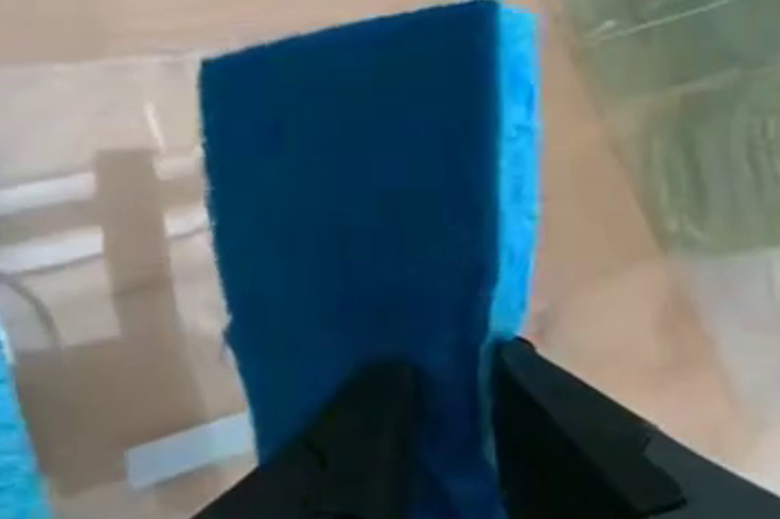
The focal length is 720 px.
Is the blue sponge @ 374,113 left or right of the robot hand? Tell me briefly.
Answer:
The answer is left.
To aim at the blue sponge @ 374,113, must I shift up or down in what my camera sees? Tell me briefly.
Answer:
In the picture, up.
